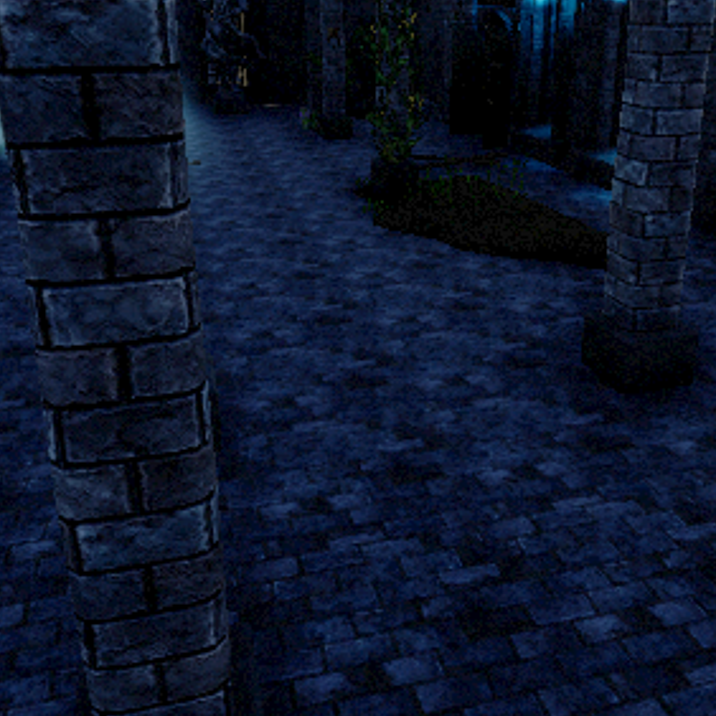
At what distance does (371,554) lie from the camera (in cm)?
502

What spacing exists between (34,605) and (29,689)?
2.02ft

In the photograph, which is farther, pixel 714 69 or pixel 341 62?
pixel 341 62

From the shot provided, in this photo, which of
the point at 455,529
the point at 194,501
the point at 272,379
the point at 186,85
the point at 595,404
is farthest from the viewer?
the point at 186,85

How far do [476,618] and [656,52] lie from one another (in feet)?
13.8

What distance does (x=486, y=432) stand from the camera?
6.30 meters

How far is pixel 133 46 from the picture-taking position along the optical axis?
2.21 m

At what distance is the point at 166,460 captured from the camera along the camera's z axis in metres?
2.74

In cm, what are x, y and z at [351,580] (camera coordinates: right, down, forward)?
(-2, 125, 482)

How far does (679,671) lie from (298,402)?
11.9 ft

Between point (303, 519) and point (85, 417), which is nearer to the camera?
point (85, 417)

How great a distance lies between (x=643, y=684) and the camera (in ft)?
13.3

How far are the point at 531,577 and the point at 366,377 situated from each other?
9.35ft

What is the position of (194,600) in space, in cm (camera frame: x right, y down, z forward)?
(-57, 84, 299)

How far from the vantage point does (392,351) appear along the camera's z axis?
7.73 metres

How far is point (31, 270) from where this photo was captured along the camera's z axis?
244 centimetres

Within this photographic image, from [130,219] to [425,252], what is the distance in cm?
842

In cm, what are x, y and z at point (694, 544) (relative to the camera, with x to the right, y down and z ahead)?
(207, 112, 500)

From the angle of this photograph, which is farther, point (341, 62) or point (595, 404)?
point (341, 62)

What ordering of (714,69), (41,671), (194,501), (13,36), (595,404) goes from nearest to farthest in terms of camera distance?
(13,36) → (194,501) → (41,671) → (595,404) → (714,69)

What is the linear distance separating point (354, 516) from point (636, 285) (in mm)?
3050

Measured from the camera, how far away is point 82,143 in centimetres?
228

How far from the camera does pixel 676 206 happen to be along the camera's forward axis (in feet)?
20.7
